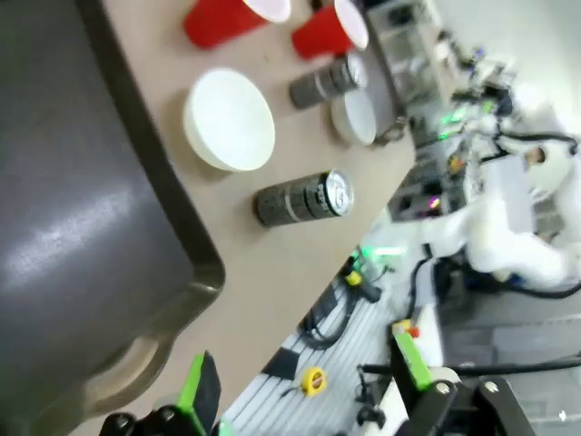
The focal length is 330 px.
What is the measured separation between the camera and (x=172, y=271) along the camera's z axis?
0.30 m

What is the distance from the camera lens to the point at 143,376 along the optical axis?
231 mm

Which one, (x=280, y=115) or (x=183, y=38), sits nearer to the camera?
(x=183, y=38)

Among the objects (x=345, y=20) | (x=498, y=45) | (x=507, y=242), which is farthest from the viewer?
(x=498, y=45)

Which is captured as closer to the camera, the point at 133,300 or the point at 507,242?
the point at 133,300

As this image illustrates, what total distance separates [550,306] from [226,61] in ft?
10.38

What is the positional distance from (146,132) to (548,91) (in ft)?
16.62

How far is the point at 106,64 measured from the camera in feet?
0.83

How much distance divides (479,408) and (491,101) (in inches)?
31.63

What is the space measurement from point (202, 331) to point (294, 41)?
0.48m

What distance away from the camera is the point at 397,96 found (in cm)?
87.8

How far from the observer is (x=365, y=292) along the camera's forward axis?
0.84m

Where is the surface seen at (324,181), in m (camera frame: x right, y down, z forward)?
(0.035, -0.043, 0.335)

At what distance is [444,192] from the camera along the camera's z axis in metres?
2.26

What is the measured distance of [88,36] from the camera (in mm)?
242

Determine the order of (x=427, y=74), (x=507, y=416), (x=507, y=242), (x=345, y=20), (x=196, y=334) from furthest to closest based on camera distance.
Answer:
1. (x=427, y=74)
2. (x=507, y=242)
3. (x=345, y=20)
4. (x=196, y=334)
5. (x=507, y=416)

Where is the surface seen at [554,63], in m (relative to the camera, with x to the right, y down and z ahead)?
(3.592, -2.175, 3.030)

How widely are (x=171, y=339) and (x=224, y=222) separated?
14.6 centimetres

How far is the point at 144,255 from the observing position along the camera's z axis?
0.28 m

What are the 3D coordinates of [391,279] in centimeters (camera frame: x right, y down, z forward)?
(30.9, 17.1, 96.2)

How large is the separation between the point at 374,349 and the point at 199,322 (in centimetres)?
77.0

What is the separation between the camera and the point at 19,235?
0.19m

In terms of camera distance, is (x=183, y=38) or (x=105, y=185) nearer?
(x=105, y=185)
